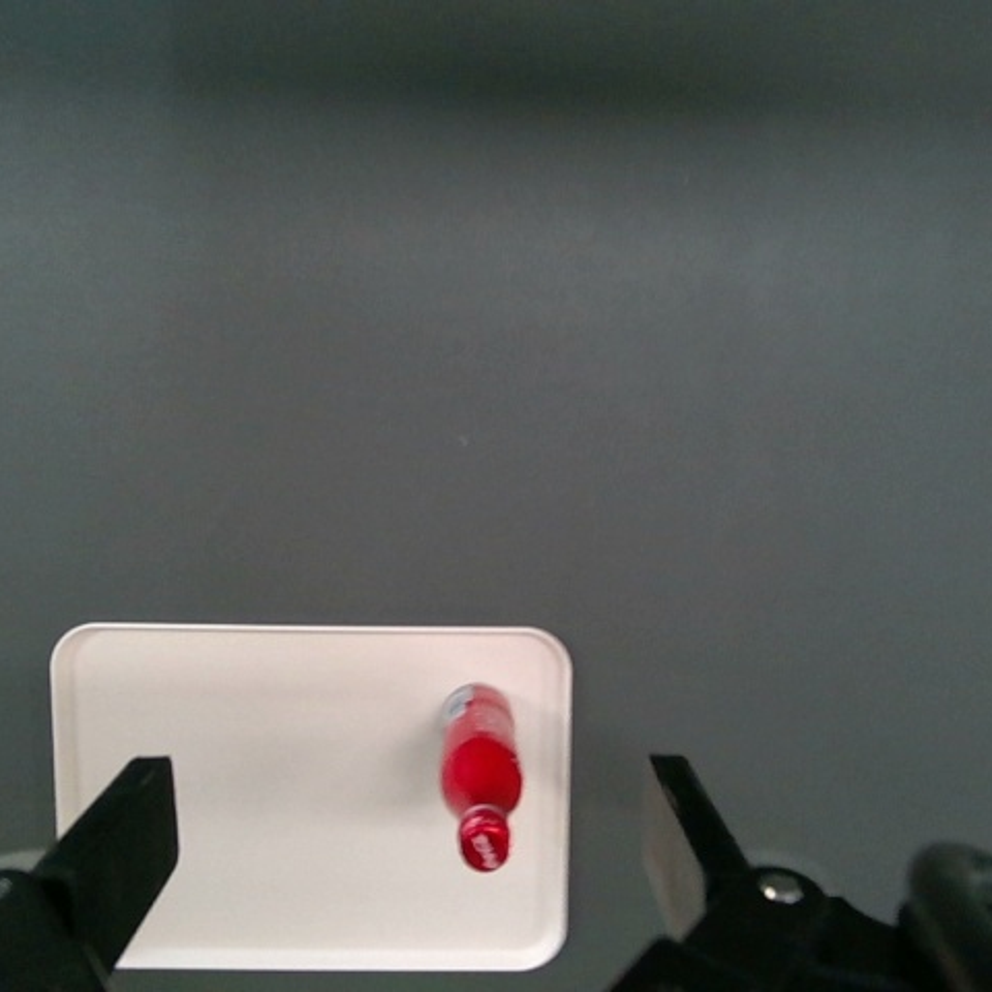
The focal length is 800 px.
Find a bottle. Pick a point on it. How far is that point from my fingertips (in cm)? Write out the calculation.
Where the fingertips would meet: pixel (401, 770), depth: about 15.5 cm
Bottle: pixel (480, 765), depth: about 46.5 cm
Forward = object depth - fingertip depth = 46.5 - 15.5 = 31.0 cm
Right of the fingertips: about 2.6 cm
Down from the fingertips: about 10.4 cm
Straight-line distance = sqrt(forward^2 + right^2 + down^2) = sqrt(31.0^2 + 2.6^2 + 10.4^2) = 32.8 cm
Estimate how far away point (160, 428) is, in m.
0.57
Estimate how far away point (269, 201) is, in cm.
56.4
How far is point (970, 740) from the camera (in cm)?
60.2
